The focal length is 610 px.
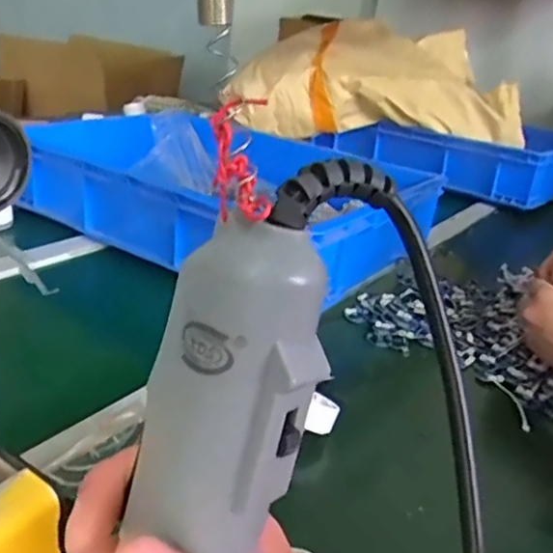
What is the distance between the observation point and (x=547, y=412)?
640 mm

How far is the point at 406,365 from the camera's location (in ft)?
2.228

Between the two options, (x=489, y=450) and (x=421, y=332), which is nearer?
(x=489, y=450)

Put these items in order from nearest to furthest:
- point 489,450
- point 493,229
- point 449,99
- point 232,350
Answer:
1. point 232,350
2. point 489,450
3. point 493,229
4. point 449,99

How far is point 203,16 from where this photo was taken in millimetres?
2549

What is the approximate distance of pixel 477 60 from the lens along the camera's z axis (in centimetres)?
191.6

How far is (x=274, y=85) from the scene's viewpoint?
1.307m

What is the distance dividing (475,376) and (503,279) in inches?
12.57

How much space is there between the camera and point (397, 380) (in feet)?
2.134

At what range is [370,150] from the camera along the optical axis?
1471 millimetres

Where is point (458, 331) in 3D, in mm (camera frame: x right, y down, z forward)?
(220, 66, 740)

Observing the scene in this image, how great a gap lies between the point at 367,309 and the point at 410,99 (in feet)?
2.369

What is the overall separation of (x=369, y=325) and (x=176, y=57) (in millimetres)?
2351

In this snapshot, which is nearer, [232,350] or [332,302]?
[232,350]

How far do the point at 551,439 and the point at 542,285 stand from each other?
0.161 meters

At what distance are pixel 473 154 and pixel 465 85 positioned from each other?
23.0 cm

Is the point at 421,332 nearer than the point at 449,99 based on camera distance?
Yes

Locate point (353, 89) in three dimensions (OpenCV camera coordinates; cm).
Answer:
(16.8, -40.7, 132.8)

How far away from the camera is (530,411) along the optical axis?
2.095 ft

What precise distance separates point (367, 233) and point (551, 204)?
0.664 metres

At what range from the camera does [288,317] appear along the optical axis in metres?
0.146

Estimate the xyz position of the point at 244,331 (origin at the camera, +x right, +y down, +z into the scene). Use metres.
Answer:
(-0.007, 0.013, 0.141)

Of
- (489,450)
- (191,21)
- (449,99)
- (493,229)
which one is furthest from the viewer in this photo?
(191,21)
